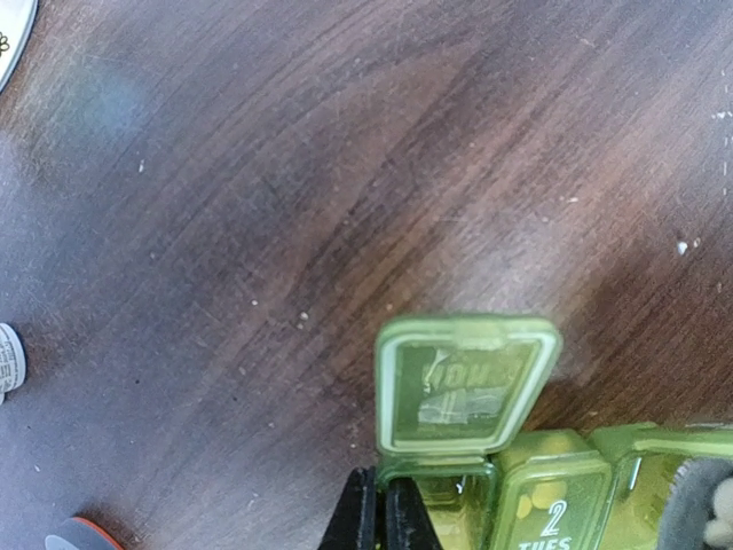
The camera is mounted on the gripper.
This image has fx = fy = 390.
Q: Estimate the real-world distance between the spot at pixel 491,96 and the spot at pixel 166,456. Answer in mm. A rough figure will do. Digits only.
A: 153
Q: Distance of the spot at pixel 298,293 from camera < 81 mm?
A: no
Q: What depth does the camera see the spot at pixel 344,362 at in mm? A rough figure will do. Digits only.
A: 102
